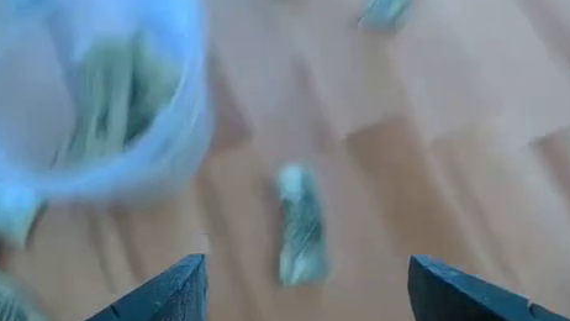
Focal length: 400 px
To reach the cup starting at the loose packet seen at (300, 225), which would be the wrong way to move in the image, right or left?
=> right
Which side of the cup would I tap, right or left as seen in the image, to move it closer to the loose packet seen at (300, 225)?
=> left
